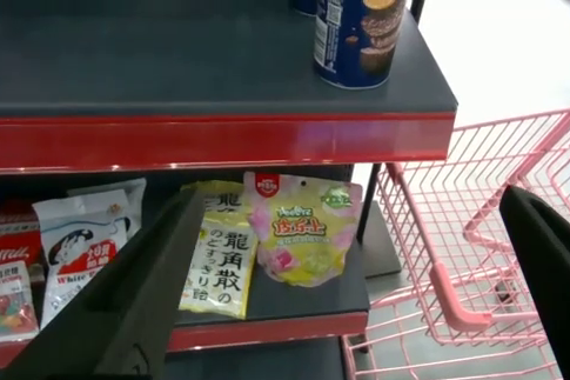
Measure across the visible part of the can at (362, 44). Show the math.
Physical span ~ 5.9 cm
Endpoints: (315, 44), (395, 44)
Apparent span = 395 - 315 = 80 px
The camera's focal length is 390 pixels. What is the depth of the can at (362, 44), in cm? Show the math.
Depth = focal length * physical span / apparent span = 390 * 5.9 / 80 = 28.8 cm
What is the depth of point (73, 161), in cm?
28.0
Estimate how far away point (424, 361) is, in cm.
109.3
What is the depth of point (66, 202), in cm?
64.8
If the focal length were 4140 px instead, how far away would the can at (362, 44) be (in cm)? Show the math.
Depth = focal length * physical span / apparent span = 4140 * 5.9 / 80 = 305.3 cm
